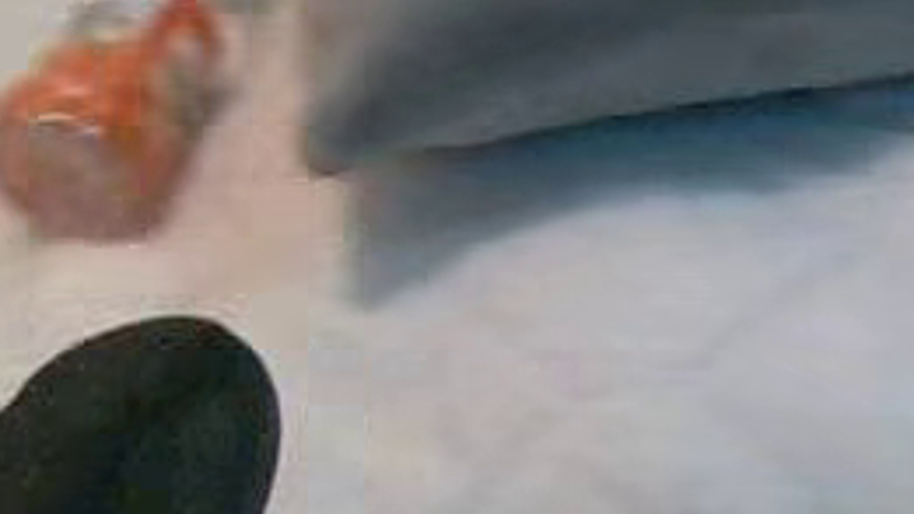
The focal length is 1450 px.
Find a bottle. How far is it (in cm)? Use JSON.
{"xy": [92, 134], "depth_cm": 45.3}
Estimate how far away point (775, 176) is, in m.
0.458
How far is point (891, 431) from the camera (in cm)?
39.4
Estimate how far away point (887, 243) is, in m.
0.434
